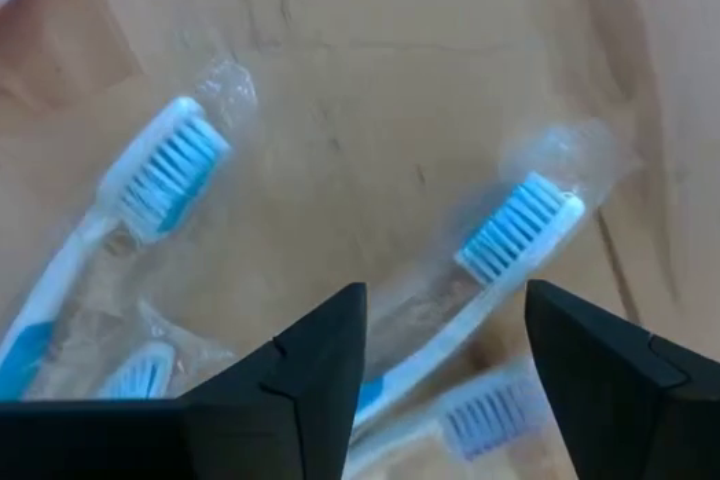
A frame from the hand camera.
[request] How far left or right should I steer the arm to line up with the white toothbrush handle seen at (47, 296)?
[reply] Left 9.8 centimeters
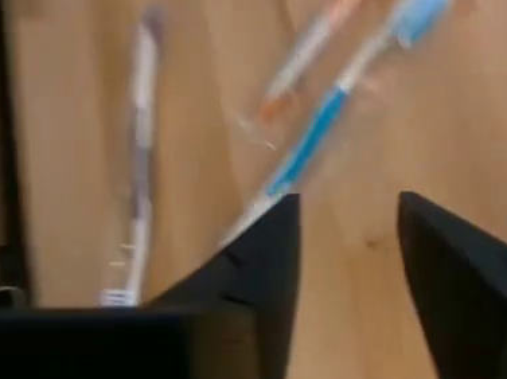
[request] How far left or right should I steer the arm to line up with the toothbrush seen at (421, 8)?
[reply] Right 3.7 centimeters
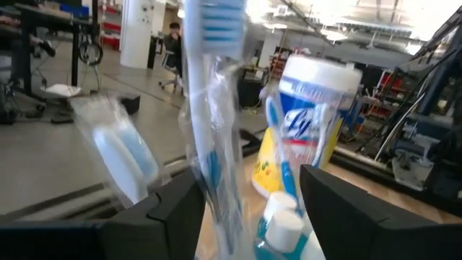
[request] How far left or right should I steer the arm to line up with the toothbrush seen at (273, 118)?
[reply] Right 2.9 centimeters
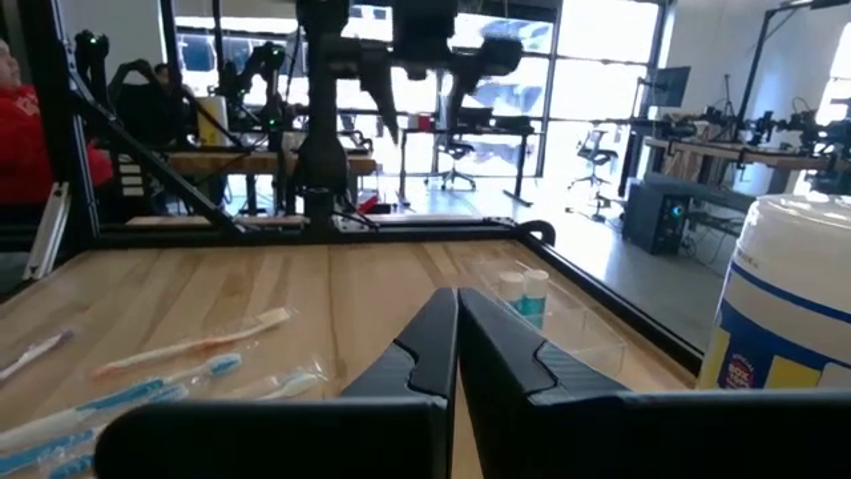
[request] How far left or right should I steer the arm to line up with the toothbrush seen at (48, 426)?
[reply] Left 28.5 centimeters
